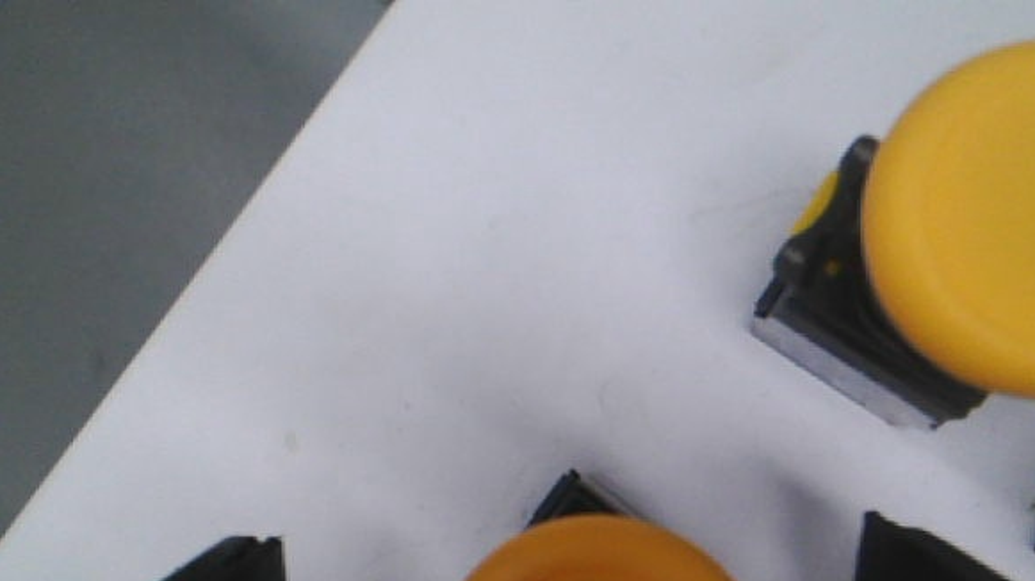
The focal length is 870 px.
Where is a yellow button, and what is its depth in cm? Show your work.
Position in the image: (1000, 196)
Edges: (999, 50), (999, 391)
Apparent size = 391 − 50 = 341 px
Physical size ≈ 3.7 cm
Depth = focal length × physical size / apparent size = 870 × 3.7 / 341 = 9.4 cm
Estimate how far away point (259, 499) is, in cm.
17.2
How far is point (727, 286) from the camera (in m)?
0.170
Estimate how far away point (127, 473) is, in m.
0.174
